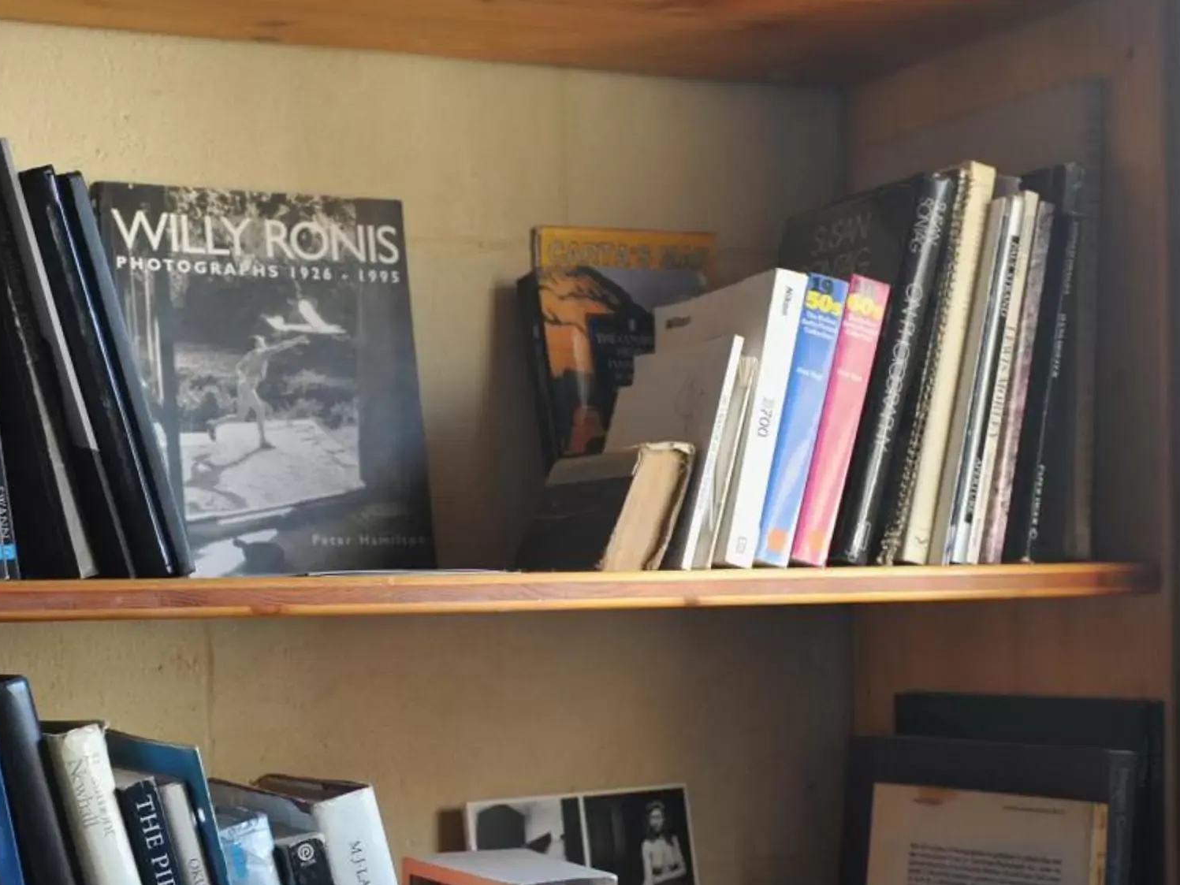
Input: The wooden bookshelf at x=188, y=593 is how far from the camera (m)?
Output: 1.49
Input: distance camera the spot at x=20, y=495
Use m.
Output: 1.51
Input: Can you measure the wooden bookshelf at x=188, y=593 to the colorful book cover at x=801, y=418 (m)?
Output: 0.36
